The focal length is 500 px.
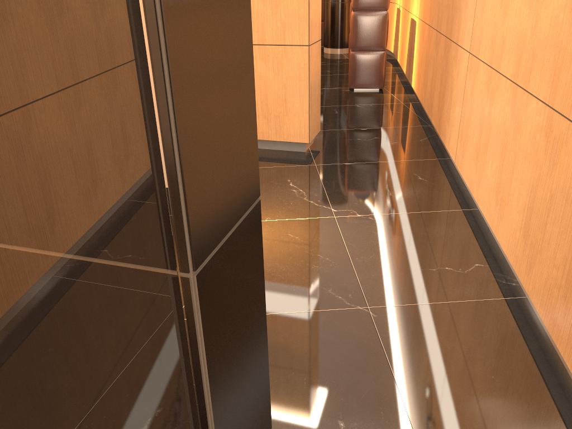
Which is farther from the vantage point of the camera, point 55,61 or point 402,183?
point 402,183

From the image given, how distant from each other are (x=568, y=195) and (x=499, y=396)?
82 centimetres

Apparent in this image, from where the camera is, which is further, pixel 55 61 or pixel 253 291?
pixel 253 291

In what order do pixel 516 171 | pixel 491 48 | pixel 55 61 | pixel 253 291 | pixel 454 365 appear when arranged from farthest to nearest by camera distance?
pixel 491 48 → pixel 516 171 → pixel 454 365 → pixel 253 291 → pixel 55 61

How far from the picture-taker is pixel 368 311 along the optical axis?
7.83 ft

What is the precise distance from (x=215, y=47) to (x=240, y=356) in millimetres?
787

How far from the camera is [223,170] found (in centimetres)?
108

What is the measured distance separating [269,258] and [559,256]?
147 centimetres

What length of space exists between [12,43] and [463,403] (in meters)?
1.89

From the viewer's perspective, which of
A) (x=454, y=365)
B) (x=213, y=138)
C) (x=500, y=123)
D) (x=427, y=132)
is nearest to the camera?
(x=213, y=138)

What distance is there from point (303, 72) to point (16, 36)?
3.83m

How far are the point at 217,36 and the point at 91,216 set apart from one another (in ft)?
1.66

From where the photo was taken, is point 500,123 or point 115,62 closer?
point 115,62

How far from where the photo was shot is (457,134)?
3.82 m

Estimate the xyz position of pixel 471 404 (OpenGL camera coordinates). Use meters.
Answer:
(0.70, -0.71, -1.86)

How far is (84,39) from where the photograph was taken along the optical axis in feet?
1.99

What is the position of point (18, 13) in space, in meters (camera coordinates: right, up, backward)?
(-0.26, 0.20, -0.48)

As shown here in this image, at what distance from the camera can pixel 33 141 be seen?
512mm

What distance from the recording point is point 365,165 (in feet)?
13.7

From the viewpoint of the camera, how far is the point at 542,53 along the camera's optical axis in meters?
2.21

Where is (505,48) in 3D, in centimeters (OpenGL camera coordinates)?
(121, 91, -272)

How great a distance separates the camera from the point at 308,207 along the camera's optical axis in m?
3.45

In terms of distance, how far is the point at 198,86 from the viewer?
0.93 metres
